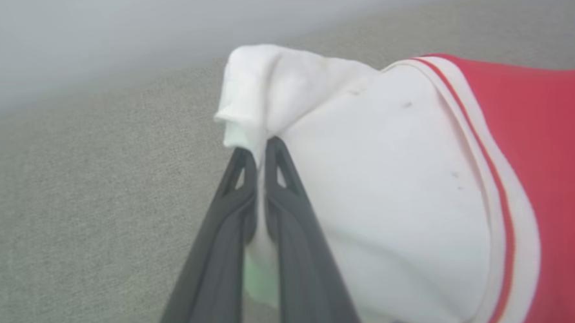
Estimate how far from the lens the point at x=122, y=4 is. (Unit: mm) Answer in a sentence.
It's 362 millimeters away.
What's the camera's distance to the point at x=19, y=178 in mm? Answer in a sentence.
I'd estimate 250 millimeters.
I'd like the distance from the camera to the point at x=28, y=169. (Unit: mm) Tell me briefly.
254 millimeters from the camera.
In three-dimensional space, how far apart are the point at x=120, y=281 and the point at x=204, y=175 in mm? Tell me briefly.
Close to 89 millimeters.
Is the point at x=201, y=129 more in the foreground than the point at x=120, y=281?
no
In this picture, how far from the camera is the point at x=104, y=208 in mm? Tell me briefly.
233 millimeters or so.
